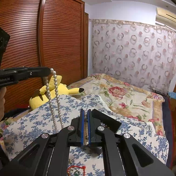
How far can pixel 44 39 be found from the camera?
70.1cm

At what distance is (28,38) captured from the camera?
22.29 inches

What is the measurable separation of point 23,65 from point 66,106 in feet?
2.179

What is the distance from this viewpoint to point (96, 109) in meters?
0.729

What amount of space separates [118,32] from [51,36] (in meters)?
1.589

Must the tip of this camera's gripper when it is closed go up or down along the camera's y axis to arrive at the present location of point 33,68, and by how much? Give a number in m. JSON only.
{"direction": "up", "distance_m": 0.078}

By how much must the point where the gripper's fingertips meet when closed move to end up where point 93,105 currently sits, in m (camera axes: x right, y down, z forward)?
(0.055, 0.123, 0.633)

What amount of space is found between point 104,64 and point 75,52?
1.162 meters

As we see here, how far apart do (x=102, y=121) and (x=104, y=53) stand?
2.022 m

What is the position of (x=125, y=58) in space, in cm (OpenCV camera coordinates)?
(88.3, -70.4, 176.8)

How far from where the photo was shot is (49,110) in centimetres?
39.2

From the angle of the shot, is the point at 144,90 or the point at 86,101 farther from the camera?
the point at 144,90

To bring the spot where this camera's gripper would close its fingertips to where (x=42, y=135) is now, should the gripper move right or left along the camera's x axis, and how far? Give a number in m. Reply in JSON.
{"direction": "left", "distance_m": 0.040}

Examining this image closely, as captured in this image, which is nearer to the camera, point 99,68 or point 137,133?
point 137,133

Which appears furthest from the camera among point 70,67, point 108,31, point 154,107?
point 108,31

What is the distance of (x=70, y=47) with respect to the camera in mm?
1054

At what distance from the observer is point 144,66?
60.92 inches

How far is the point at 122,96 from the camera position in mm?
999

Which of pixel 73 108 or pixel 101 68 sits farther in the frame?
pixel 101 68

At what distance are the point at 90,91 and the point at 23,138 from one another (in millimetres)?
886

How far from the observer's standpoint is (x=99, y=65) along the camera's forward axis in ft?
7.342

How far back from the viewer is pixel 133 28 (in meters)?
1.326

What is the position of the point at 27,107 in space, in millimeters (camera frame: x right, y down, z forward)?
(-649, 197, 701)

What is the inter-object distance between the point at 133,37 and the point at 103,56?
0.941m

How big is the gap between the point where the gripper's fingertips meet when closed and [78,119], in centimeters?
3.4

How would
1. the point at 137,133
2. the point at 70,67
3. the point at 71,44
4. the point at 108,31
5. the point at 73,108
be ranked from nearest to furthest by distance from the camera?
the point at 137,133, the point at 73,108, the point at 71,44, the point at 70,67, the point at 108,31

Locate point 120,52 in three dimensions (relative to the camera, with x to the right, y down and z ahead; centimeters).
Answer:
(78.1, -86.5, 177.2)
